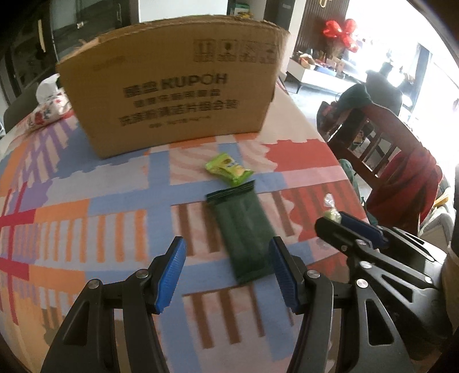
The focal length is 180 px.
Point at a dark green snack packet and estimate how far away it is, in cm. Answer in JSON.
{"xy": [244, 235], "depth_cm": 15.0}
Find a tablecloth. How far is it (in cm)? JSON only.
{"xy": [85, 183], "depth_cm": 17.2}
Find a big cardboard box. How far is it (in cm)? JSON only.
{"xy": [171, 95], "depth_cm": 15.0}
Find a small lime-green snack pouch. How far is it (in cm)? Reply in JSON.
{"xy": [227, 169], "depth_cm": 18.3}
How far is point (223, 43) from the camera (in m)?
0.11
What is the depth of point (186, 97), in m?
0.16
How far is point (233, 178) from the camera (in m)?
0.18
